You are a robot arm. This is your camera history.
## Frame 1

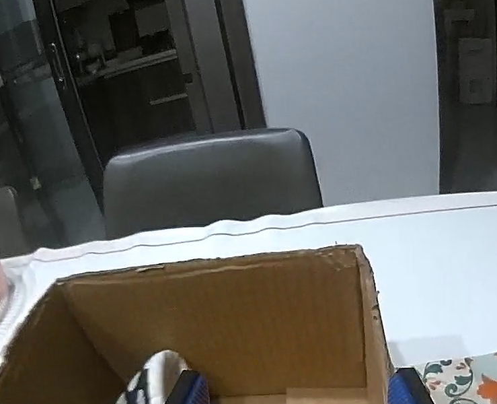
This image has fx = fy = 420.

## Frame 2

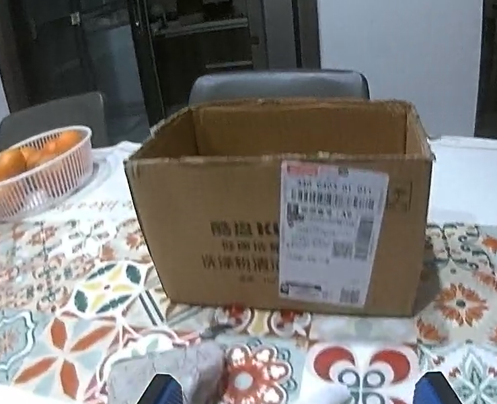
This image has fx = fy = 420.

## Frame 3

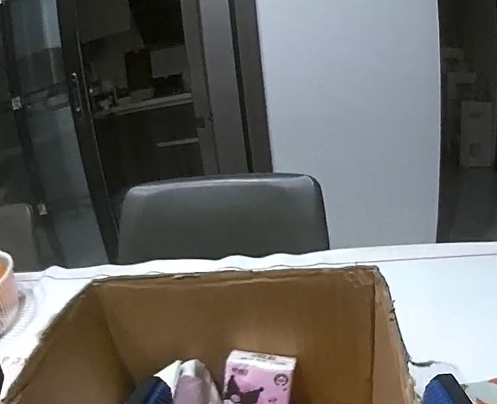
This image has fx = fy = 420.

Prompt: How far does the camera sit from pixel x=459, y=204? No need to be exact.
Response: 252 cm.

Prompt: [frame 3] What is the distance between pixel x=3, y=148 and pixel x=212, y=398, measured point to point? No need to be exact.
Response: 186 cm.

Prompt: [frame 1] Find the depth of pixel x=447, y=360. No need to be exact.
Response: 32 cm.

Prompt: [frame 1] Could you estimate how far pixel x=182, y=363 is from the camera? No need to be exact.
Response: 30 cm.

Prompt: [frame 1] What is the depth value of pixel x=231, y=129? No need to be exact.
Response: 154 cm.

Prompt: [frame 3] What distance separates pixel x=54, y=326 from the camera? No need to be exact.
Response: 26 cm.

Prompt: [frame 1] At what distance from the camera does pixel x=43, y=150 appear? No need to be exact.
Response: 167 cm.

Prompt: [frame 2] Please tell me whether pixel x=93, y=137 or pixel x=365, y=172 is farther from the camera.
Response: Pixel x=93, y=137.

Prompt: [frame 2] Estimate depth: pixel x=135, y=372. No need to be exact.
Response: 30 cm.

